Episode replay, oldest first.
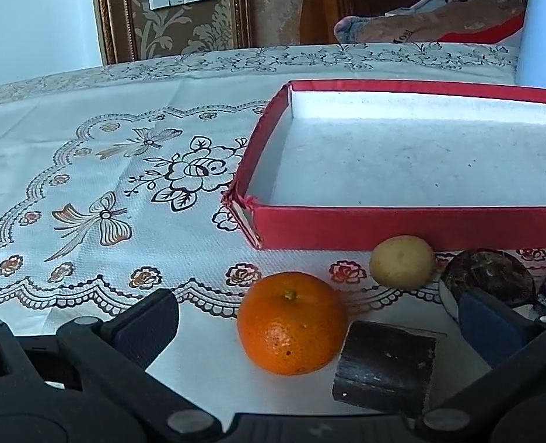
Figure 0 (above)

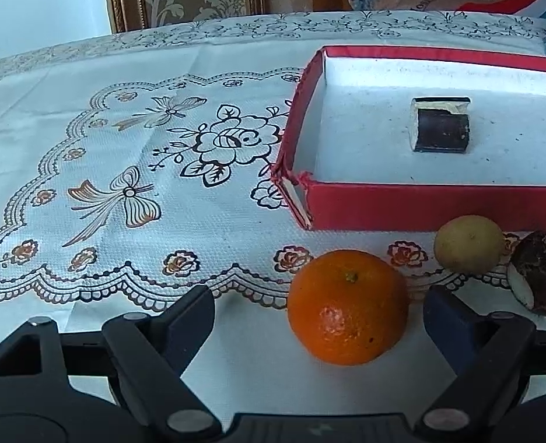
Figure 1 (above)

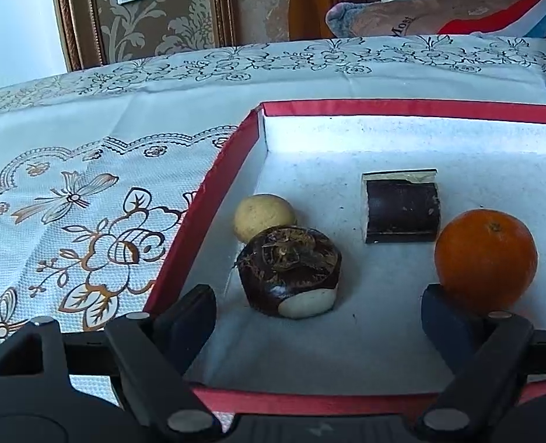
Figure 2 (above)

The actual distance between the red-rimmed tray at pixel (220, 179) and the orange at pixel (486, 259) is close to 5.0 inches.
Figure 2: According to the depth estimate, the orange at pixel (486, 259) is 5.8 inches from the camera.
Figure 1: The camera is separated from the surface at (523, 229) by 7.7 inches.
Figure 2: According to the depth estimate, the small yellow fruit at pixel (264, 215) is 7.5 inches from the camera.
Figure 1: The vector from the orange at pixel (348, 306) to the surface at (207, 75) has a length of 12.5 inches.
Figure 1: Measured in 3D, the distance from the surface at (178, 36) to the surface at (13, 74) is 9.2 inches.
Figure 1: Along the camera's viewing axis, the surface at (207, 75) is 15.6 inches out.
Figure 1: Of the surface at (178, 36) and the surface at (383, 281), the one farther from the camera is the surface at (178, 36).
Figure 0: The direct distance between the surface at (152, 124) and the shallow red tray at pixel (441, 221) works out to 11.5 inches.
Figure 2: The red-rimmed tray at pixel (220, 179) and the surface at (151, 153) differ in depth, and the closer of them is the red-rimmed tray at pixel (220, 179).
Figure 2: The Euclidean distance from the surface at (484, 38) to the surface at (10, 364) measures 24.3 inches.
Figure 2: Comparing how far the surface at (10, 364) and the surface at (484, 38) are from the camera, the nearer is the surface at (10, 364).
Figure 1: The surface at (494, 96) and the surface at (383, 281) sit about 9.9 inches from each other.
